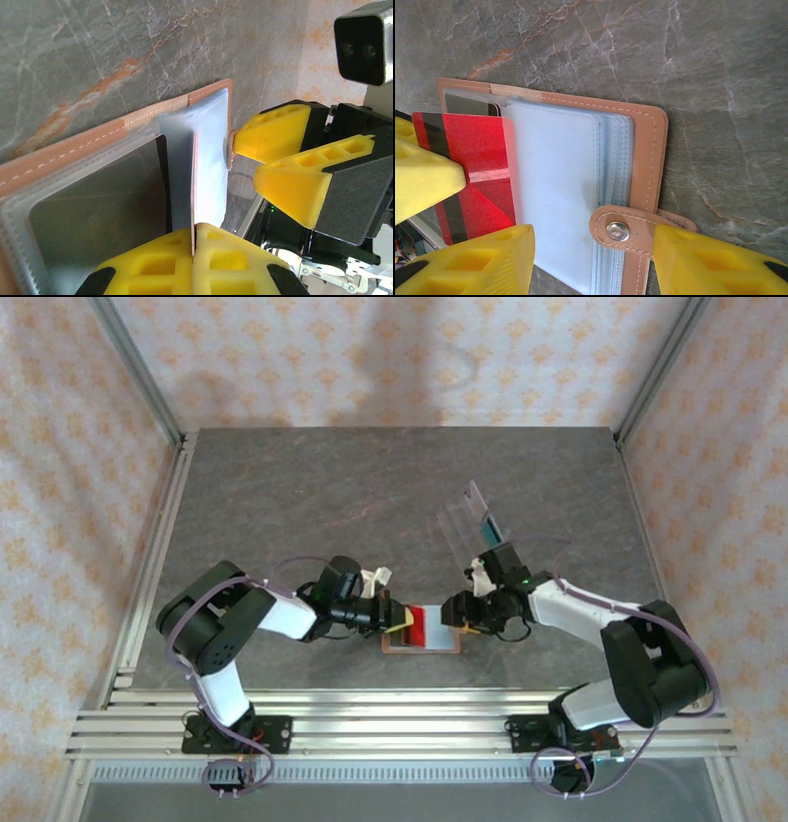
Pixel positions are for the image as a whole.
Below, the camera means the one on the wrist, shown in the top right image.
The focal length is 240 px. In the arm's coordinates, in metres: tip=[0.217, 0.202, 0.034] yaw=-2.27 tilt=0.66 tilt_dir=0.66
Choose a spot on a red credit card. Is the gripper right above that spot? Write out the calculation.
Red credit card: at (474, 160)
Where the gripper would land: (608, 223)
Error right in the image ≈ -0.072 m
Error up in the image ≈ 0.017 m
Image right, in the arm's axes = (cos(yaw), sin(yaw)) = (cos(-2.27), sin(-2.27)) = (-0.644, -0.765)
Image up, in the arm's axes = (-sin(yaw), cos(yaw)) = (0.765, -0.644)
Move = error right × image right + error up × image up = -0.072 × (-0.644, -0.765) + 0.017 × (0.765, -0.644) = (0.059, 0.044) m
Target = tip + move = (0.217, 0.202) + (0.059, 0.044) = (0.276, 0.246) m
Distance to move = √(0.059² + 0.044²) = 0.074 m
Lined up (within 0.02 m)? 0.074 ≥ 0.02, so no
